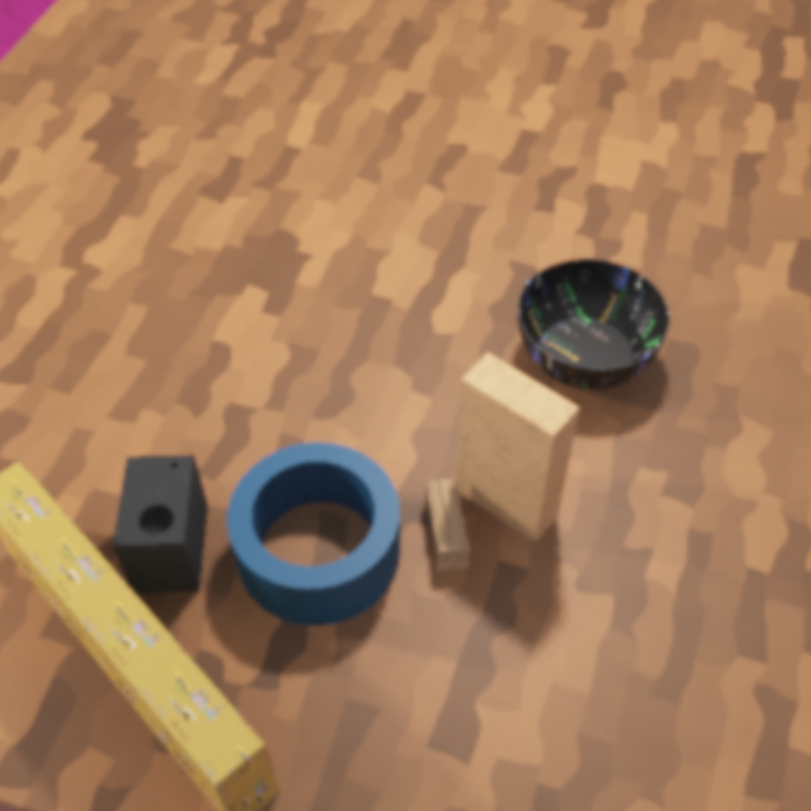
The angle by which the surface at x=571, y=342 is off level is 0°.
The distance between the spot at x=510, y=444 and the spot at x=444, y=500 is 0.07m.
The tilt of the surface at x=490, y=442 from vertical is 0°.
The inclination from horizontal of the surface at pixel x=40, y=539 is 0°.
